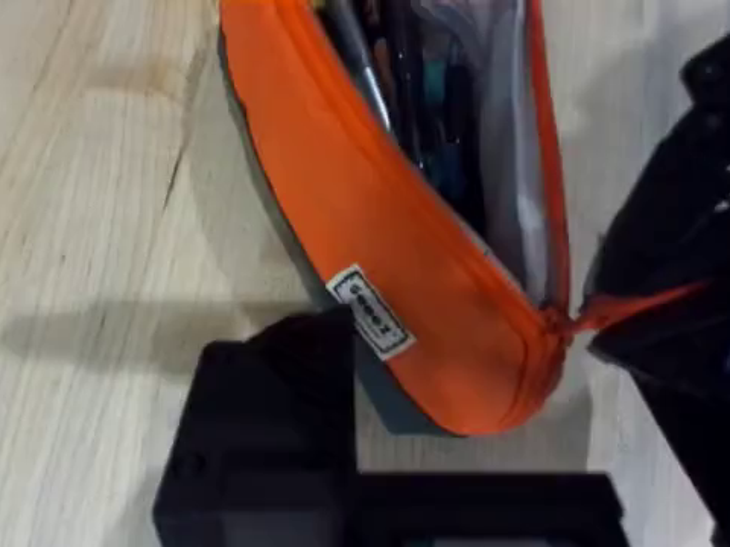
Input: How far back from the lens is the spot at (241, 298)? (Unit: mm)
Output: 242 mm
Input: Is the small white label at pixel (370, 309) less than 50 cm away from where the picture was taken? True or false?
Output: true
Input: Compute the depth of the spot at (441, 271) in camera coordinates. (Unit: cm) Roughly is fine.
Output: 17 cm
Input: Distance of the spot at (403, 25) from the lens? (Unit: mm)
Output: 239 mm
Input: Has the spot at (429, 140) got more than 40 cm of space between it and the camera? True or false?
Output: false
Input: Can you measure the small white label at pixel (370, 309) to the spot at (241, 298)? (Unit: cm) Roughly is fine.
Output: 7 cm
